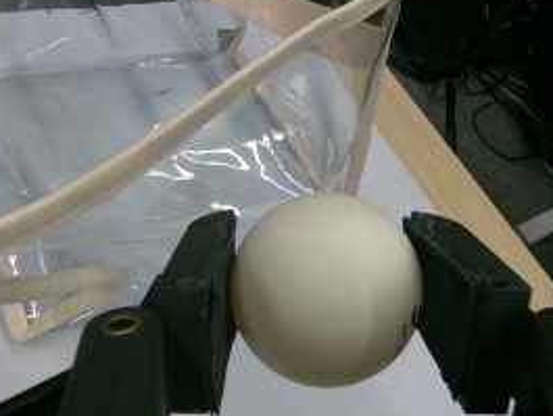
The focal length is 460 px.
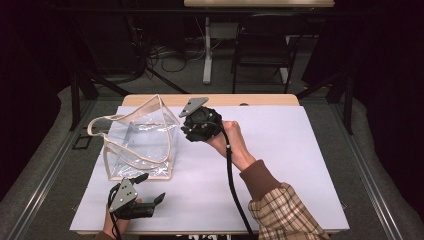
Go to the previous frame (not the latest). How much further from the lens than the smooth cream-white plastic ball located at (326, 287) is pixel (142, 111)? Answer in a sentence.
Pixel (142, 111) is farther by 29.2 cm.
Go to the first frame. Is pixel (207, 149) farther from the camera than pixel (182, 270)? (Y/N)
Y
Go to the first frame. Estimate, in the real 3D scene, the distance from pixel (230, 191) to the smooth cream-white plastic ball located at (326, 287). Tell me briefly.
About 28.2 cm, straight-line.
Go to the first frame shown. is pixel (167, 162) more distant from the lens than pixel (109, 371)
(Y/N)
Y
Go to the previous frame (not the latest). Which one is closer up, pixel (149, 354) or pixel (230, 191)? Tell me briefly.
Pixel (149, 354), by the look of it.
